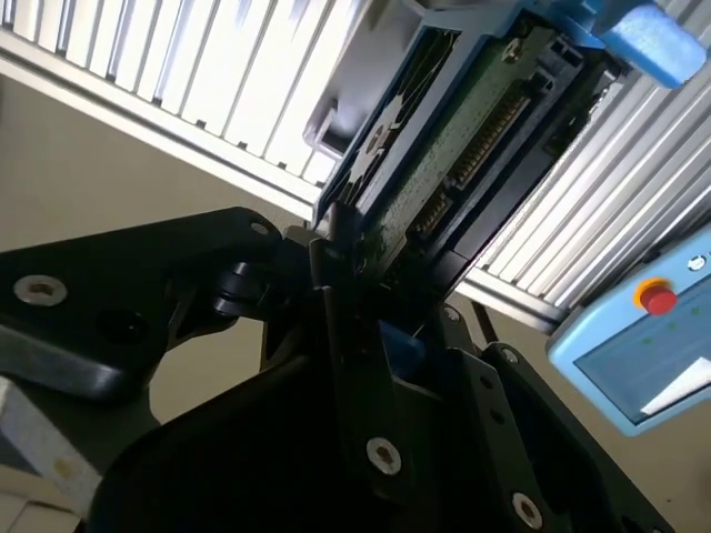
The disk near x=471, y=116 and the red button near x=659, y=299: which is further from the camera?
red button
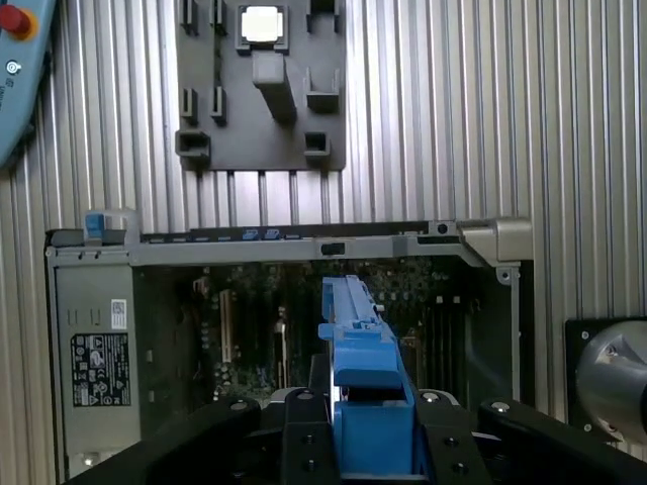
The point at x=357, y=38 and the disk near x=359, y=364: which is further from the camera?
point at x=357, y=38
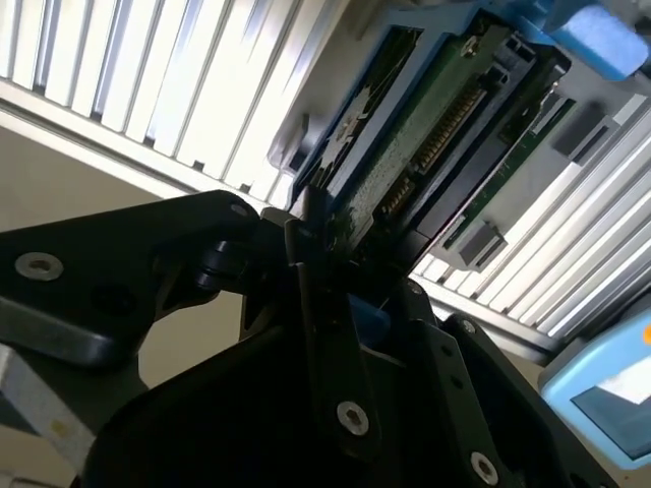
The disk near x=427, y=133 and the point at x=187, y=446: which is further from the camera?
disk near x=427, y=133
